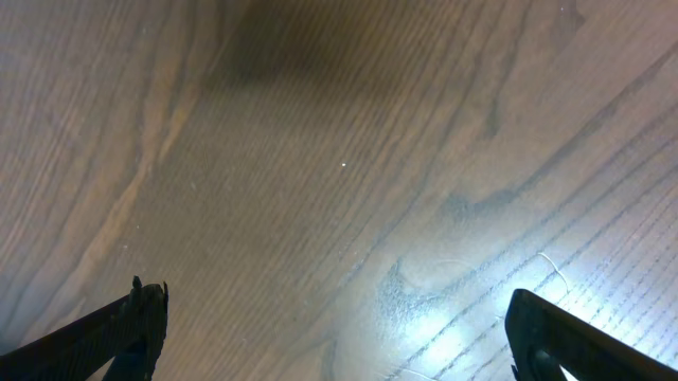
What is the Euclidean distance between pixel x=83, y=232 and pixel x=571, y=242?
(A) 35.9cm
(B) 70.2cm
(A) 35.9cm
Taking depth into account, what's the distance between pixel x=533, y=331 and pixel x=114, y=216?
(A) 29.2cm
(B) 57.7cm
(A) 29.2cm
From this vantage point, how far off is pixel x=114, y=216?
(A) 27.0cm
(B) 16.8cm
(A) 27.0cm
Quick one: depth of pixel x=533, y=331?
(A) 8.3cm
(B) 3.9cm
(A) 8.3cm
